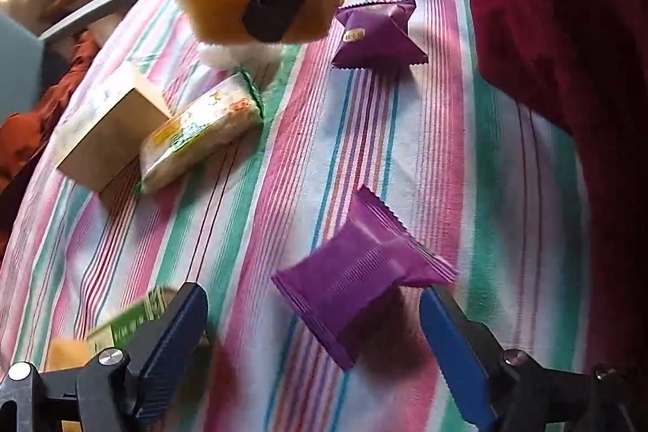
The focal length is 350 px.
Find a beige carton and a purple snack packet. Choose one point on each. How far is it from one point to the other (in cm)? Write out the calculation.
Beige carton: at (100, 138), depth ≈ 23.9 cm
Purple snack packet: at (371, 255), depth ≈ 14.1 cm
Offset across the image ≈ 20.7 cm
Depth offset = 23.9 − 14.1 = 9.8 cm
Distance = √(offset across the image² + depth offset²) = √(20.7² + 9.8²) = 22.9 cm
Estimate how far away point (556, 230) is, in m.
0.141
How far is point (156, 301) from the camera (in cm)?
16.5
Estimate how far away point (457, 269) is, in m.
0.153
